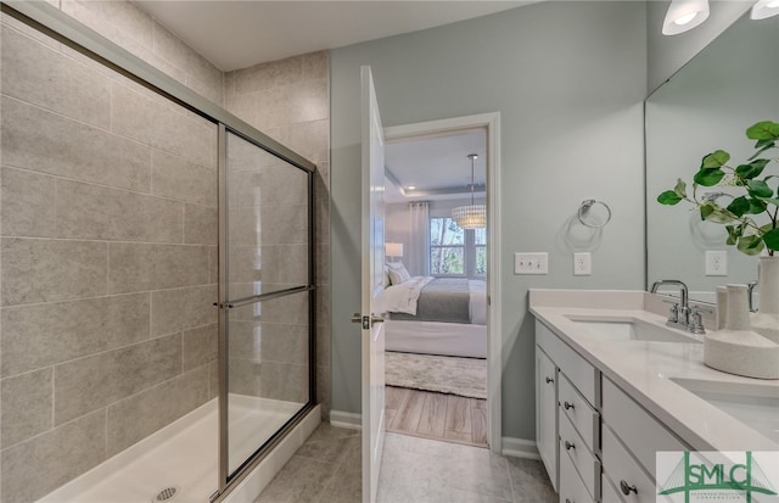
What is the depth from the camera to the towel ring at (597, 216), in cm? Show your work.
Edge pixels: (576, 214), (612, 213)
True size across the view ~ 20.7 cm
Apparent size = sqrt((612 - 576)**2 + (214 - 213)**2) = 36 px
Focal length ~ 290 px
Distance from the camera = focal length * true size / apparent size = 290 * 20.7 / 36 = 166.8 cm
